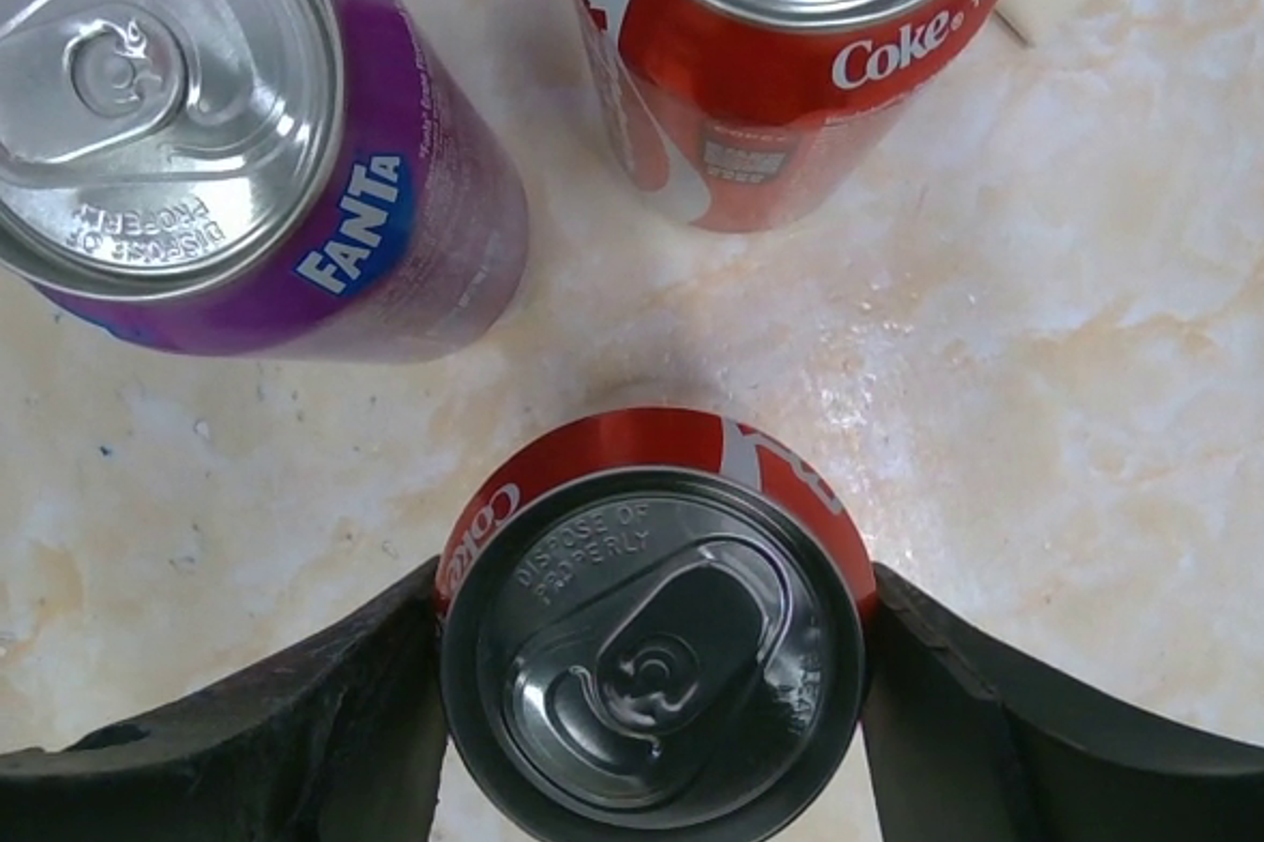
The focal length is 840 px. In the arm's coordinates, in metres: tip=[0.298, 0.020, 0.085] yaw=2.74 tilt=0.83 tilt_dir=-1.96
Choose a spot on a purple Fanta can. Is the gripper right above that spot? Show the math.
Purple Fanta can: at (250, 170)
Going straight down, the gripper lands at: (665, 583)
Error right in the picture ≈ -0.051 m
Error up in the picture ≈ 0.058 m
Picture right, in the arm's axes = (cos(yaw), sin(yaw)) = (cos(2.74), sin(2.74)) = (-0.920, 0.391)
Picture up, in the arm's axes = (-sin(yaw), cos(yaw)) = (-0.391, -0.920)
Move = error right × picture right + error up × picture up = -0.051 × (-0.920, 0.391) + 0.058 × (-0.391, -0.920) = (0.024, -0.073) m
New position = tip + move = (0.298, 0.020) + (0.024, -0.073) = (0.322, -0.053) m
Length of the move = √(0.024² + (-0.073)²) = 0.077 m
Lined up (within 0.02 m)? 0.077 ≥ 0.02, so no
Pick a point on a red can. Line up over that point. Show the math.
Red can: at (752, 65)
Going straight down, the gripper lands at: (665, 583)
Error right in the picture ≈ 0.011 m
Error up in the picture ≈ 0.074 m
Picture right, in the arm's axes = (cos(yaw), sin(yaw)) = (cos(2.74), sin(2.74)) = (-0.920, 0.391)
Picture up, in the arm's axes = (-sin(yaw), cos(yaw)) = (-0.391, -0.920)
Move = error right × picture right + error up × picture up = 0.011 × (-0.920, 0.391) + 0.074 × (-0.391, -0.920) = (-0.039, -0.064) m
New position = tip + move = (0.298, 0.020) + (-0.039, -0.064) = (0.259, -0.044) m
Length of the move = √((-0.039)² + (-0.064)²) = 0.075 m
Lined up before the move (within 0.02 m)? 0.075 ≥ 0.02, so no
